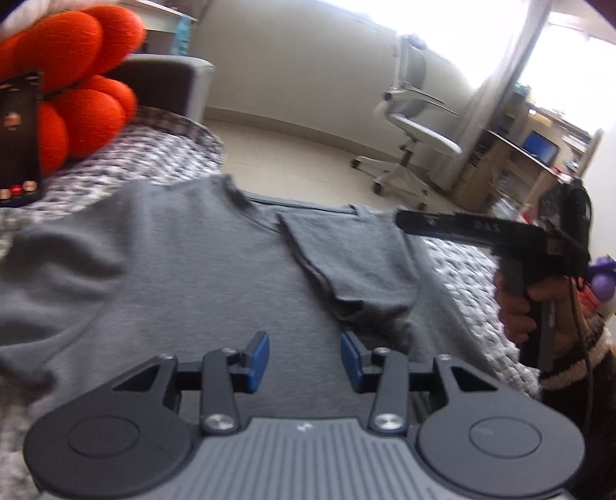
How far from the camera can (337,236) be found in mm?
298

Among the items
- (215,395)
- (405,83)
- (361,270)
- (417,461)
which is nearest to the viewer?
(417,461)

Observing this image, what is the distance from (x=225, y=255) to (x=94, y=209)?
0.14 m

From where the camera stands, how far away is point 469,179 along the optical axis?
1924 millimetres

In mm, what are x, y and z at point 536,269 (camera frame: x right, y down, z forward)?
(207, -2, 194)

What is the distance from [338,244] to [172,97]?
46.2 centimetres

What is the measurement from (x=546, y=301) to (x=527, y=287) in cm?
2.5

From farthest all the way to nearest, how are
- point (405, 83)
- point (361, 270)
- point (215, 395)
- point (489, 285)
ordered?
point (405, 83) > point (489, 285) > point (361, 270) > point (215, 395)

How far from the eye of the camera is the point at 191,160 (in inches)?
18.64

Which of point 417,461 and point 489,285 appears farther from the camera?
point 489,285

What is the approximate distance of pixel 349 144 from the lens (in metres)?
2.04

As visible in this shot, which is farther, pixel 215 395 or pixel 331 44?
pixel 331 44

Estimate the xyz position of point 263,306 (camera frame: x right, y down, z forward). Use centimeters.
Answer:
(-2.8, 2.5, 20.1)

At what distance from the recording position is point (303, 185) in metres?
1.36

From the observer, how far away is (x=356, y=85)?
1.73 metres

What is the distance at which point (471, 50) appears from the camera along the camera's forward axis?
1.46 meters

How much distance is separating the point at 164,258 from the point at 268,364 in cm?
11.4

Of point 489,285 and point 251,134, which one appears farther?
point 251,134

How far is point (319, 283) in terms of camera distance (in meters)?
0.24

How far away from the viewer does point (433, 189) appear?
6.884ft

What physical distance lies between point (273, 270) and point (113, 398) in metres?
0.18

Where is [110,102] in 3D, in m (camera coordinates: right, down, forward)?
(-0.282, -0.247, 0.297)

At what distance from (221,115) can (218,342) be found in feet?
6.69
